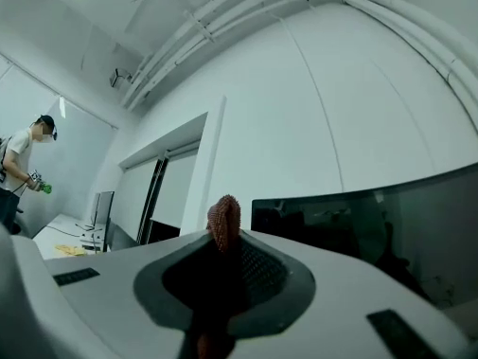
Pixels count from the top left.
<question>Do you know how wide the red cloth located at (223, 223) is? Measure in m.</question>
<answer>0.022 meters or so.</answer>
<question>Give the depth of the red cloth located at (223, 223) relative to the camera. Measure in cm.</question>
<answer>Around 8.9 centimeters.</answer>
